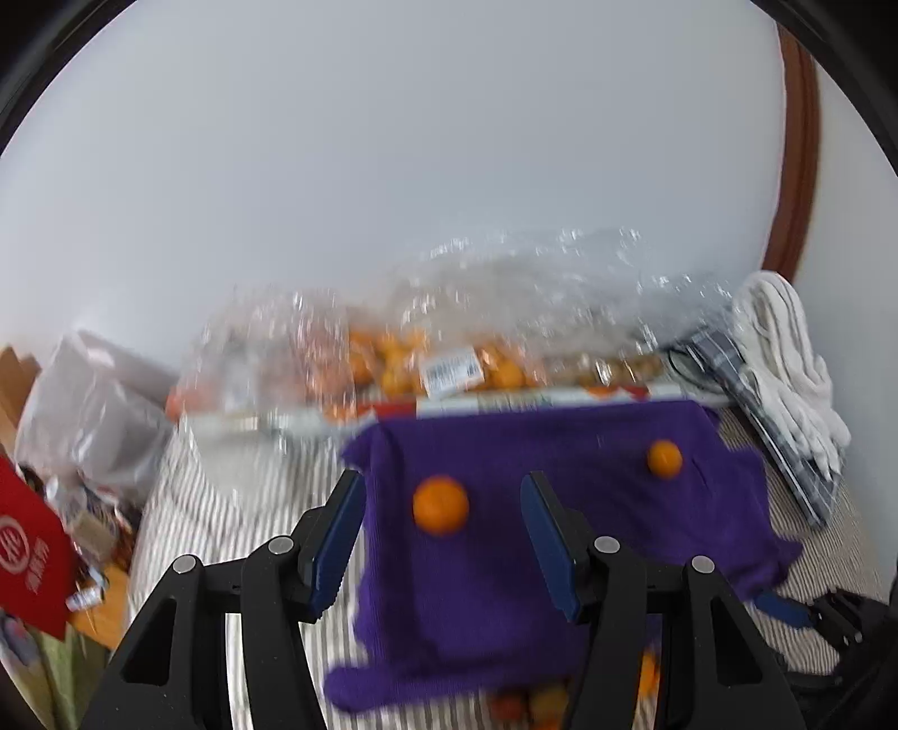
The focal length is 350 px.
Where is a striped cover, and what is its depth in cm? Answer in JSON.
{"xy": [188, 515], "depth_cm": 23.4}
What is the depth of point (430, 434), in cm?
27.9
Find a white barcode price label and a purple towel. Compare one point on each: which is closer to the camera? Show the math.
White barcode price label: at (456, 371), depth ≈ 33.4 cm
Purple towel: at (456, 612), depth ≈ 19.5 cm
Comparison: 19.5 < 33.4
Answer: purple towel
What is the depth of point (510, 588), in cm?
20.8
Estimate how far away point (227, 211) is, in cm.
27.7
